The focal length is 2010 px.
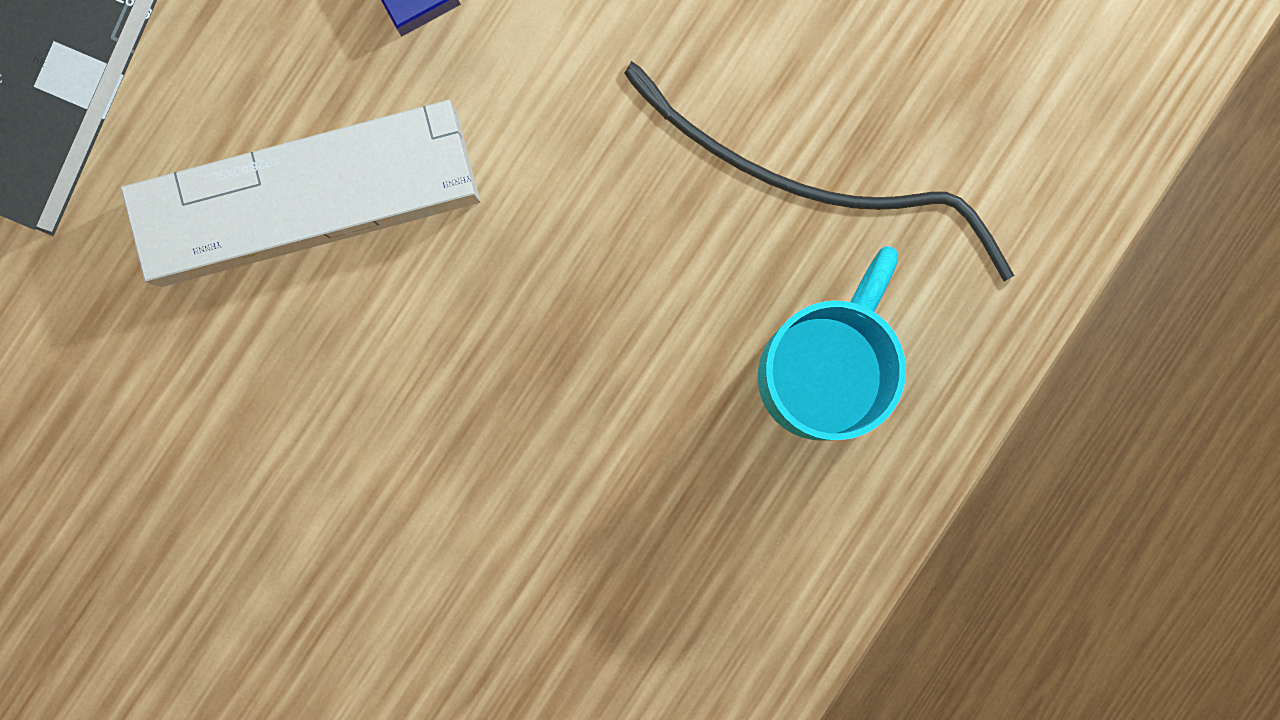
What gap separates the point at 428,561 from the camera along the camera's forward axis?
1.04 metres

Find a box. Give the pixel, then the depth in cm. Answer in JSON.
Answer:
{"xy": [300, 194], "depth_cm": 101.3}

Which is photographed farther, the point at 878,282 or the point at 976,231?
the point at 976,231

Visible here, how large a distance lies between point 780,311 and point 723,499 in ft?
0.34

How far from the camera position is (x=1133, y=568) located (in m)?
1.73

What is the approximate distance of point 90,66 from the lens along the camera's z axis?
1.02 metres

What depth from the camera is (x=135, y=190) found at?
1015mm

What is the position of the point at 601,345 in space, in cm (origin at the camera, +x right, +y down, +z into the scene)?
(-2.0, -0.8, 104.5)

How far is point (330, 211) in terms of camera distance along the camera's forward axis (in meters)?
1.01

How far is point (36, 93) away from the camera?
1022mm

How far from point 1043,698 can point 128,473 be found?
3.088 feet

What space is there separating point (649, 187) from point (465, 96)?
10.8 cm

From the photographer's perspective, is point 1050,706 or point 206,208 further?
point 1050,706

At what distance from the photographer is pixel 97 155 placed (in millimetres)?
1053

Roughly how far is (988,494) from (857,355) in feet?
2.38

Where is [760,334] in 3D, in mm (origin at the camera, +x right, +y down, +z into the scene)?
(63, -13, 1044)

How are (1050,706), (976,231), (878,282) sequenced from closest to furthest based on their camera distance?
(878,282)
(976,231)
(1050,706)

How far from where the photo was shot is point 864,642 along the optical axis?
103.6cm
